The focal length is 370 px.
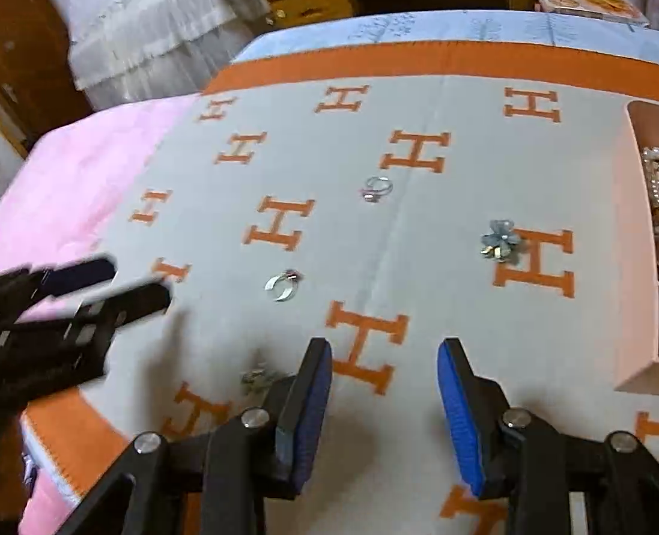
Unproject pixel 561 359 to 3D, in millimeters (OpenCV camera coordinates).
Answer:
(112, 47, 151)

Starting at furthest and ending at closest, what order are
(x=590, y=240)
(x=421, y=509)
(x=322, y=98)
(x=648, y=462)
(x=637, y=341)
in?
(x=322, y=98) → (x=590, y=240) → (x=421, y=509) → (x=637, y=341) → (x=648, y=462)

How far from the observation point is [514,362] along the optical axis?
6.29 inches

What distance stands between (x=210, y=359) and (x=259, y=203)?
0.411 ft

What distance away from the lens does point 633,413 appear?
0.121 meters

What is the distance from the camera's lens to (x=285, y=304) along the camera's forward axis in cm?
22.5

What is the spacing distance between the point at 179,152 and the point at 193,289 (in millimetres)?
203

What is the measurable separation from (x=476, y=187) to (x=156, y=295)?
0.202 metres

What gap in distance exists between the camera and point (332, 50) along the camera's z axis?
0.398 m

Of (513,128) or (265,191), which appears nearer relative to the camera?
(513,128)

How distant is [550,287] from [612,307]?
0.038m

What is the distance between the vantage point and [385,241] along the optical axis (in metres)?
0.223

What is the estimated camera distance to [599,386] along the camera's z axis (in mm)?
136

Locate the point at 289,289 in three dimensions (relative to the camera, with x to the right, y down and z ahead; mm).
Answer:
(-25, 14, 230)

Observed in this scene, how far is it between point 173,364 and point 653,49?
1.843 feet

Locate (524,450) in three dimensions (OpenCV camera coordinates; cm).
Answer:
(3.9, 3.9, 6.1)

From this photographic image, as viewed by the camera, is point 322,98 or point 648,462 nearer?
point 648,462

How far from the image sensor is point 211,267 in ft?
0.871

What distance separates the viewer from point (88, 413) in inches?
9.47

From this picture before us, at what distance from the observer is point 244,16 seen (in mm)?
1144

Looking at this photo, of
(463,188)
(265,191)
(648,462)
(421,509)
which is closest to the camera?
(648,462)

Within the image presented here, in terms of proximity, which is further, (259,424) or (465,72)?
(465,72)

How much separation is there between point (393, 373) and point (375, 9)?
1.256 meters
